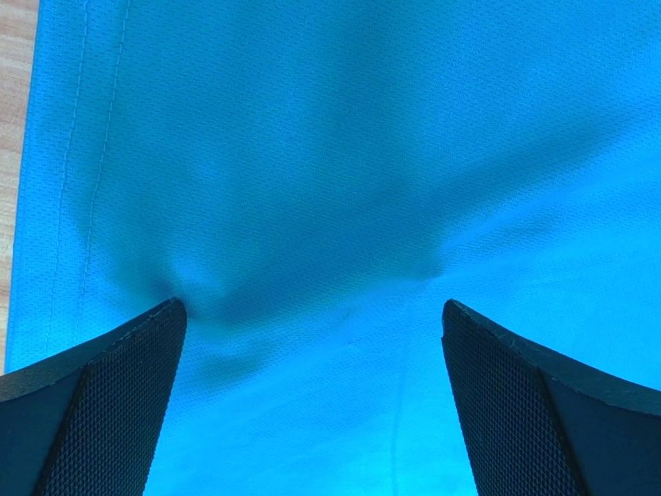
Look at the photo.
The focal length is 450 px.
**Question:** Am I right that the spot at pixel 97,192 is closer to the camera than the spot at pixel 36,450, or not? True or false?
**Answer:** False

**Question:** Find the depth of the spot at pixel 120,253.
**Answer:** 0.136 metres, roughly.

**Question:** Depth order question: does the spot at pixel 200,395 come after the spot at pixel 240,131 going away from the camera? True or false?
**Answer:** True

